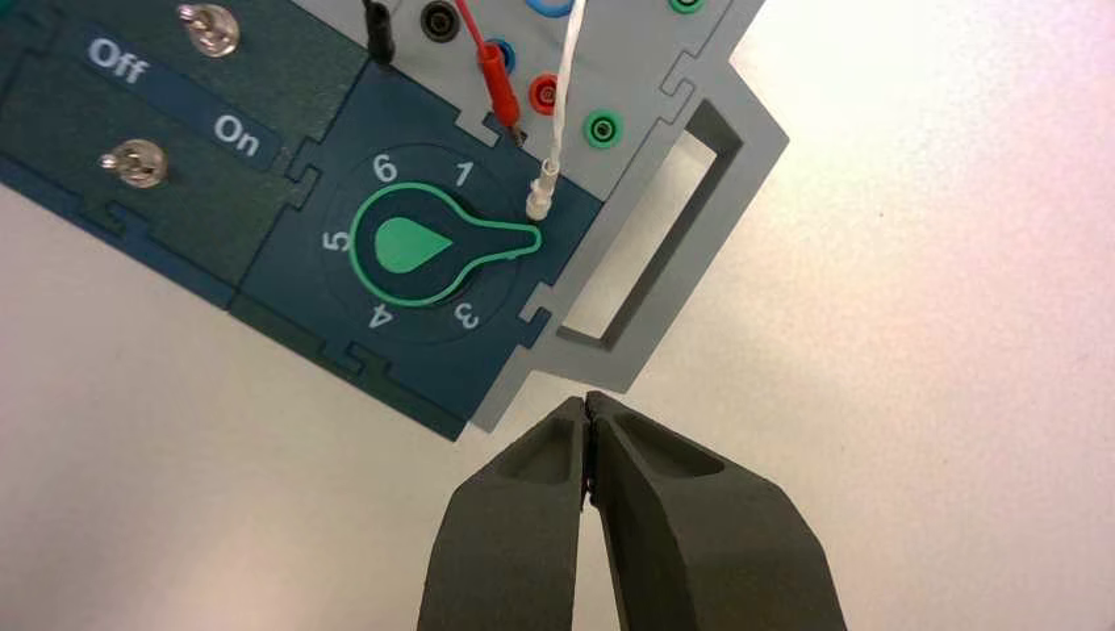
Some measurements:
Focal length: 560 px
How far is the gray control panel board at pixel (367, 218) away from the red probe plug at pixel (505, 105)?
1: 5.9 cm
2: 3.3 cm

1

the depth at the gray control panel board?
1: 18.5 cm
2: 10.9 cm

1

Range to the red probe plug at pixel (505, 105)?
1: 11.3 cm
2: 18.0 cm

2

